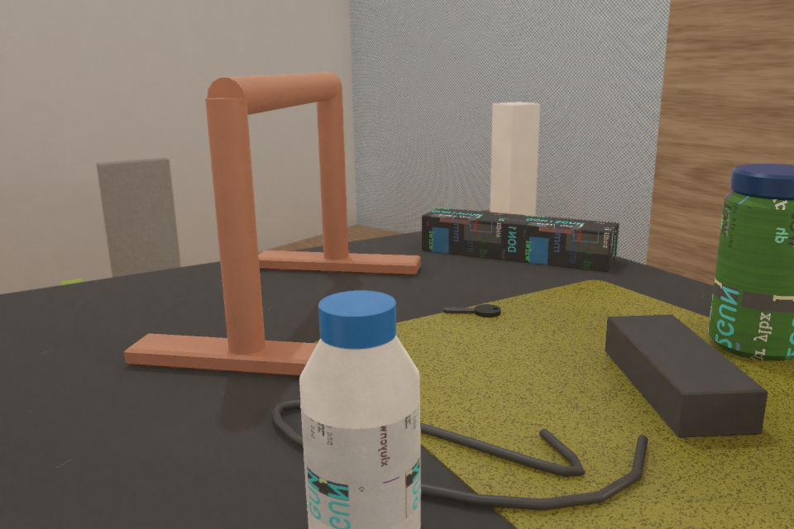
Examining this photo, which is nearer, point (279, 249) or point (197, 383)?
point (197, 383)

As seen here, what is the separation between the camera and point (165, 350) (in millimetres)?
444

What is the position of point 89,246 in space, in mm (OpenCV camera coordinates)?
(-1523, -88, 3361)

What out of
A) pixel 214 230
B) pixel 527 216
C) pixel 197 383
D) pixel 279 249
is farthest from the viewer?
pixel 279 249

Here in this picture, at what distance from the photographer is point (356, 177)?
4.792 metres

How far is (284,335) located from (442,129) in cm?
386.0

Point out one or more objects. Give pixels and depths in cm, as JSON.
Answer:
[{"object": "key", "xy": [476, 310], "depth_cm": 53.0}, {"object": "block", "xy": [685, 377], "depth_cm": 36.3}]

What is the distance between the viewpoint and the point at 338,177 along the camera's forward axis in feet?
2.042

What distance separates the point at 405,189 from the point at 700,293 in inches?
157.55

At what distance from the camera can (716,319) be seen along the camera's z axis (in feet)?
1.496

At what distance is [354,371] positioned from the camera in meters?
0.252

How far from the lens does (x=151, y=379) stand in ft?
1.415

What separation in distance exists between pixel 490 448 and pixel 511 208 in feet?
8.853

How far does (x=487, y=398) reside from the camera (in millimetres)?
398

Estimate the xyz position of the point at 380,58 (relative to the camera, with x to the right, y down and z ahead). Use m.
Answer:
(-0.105, -1.343, 4.412)

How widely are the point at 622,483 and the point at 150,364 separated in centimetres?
30.0

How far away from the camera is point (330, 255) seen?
25.30 inches

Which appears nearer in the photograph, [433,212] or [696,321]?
[696,321]
